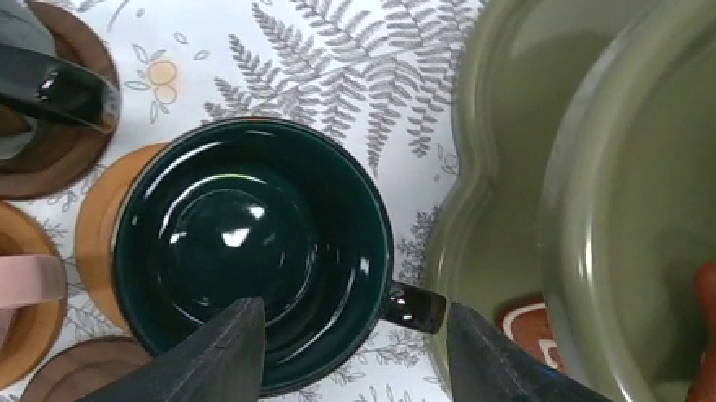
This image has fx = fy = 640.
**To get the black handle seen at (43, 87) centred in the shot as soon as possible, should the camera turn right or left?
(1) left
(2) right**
(1) left

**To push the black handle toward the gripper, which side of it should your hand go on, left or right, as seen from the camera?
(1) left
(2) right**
(1) left

